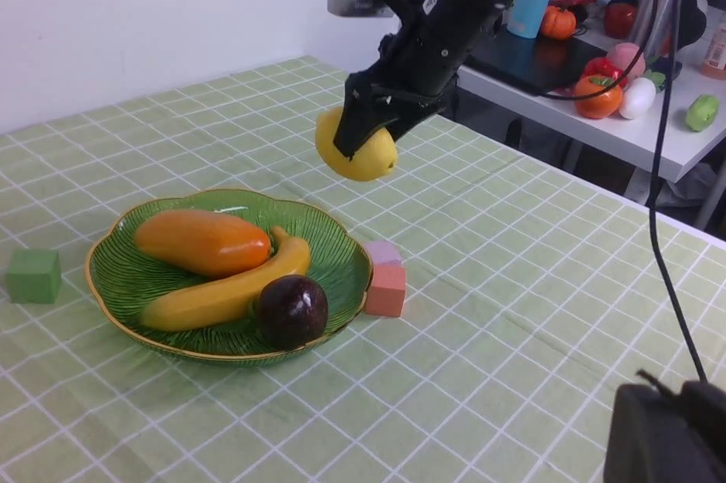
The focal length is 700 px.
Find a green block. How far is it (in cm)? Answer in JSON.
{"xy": [33, 279], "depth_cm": 57.3}
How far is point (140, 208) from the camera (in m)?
0.66
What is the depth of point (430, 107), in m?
0.61
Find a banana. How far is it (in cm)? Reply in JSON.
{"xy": [208, 304], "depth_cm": 57.8}
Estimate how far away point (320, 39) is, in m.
1.13
